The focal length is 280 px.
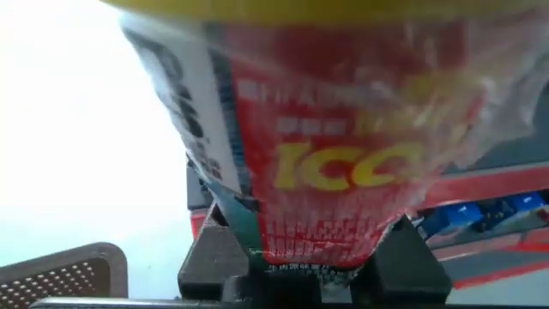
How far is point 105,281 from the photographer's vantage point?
33.4 centimetres
